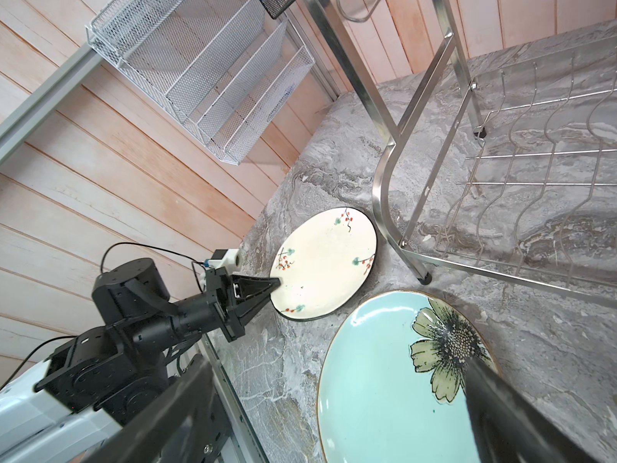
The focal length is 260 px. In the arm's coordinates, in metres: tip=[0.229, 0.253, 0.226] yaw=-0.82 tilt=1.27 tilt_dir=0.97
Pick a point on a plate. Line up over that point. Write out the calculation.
Plate: at (323, 261)
Where the gripper would land: (484, 438)
Error right in the picture ≈ -0.179 m
Error up in the picture ≈ 0.236 m
Picture right, in the arm's axes = (cos(yaw), sin(yaw)) = (cos(-0.82), sin(-0.82)) = (0.682, -0.731)
Picture up, in the arm's axes = (-sin(yaw), cos(yaw)) = (0.731, 0.682)
Move = error right × picture right + error up × picture up = -0.179 × (0.682, -0.731) + 0.236 × (0.731, 0.682) = (0.050, 0.292) m
Target = tip + move = (0.229, 0.253) + (0.050, 0.292) = (0.279, 0.545) m
Length of the move = √(0.050² + 0.292²) = 0.296 m
Lined up before moving (within 0.02 m)? 0.296 ≥ 0.02, so no
